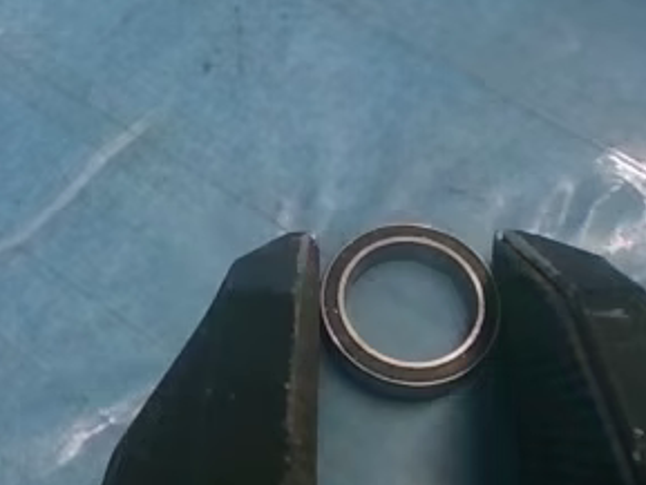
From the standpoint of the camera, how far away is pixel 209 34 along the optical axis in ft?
0.42

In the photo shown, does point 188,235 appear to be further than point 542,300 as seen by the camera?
Yes

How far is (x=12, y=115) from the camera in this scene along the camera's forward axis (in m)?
0.12

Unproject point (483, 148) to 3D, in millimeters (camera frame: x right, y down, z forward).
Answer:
(22, -13, 119)

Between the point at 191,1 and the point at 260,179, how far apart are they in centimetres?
3.5

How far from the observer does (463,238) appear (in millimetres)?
111

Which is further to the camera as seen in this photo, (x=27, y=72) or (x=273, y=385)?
(x=27, y=72)

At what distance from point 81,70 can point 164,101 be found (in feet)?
0.04

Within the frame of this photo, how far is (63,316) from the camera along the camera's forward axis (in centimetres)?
10.4

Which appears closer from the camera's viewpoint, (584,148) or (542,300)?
(542,300)

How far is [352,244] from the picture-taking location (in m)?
0.11

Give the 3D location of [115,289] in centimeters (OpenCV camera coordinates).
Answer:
(-2.5, 0.6, 10.6)

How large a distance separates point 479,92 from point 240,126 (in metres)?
0.03

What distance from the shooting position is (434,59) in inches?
4.98

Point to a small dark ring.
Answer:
[412,305]

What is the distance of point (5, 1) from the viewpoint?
13.0 cm

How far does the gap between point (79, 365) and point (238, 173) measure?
0.03 meters

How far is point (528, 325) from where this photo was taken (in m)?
0.09
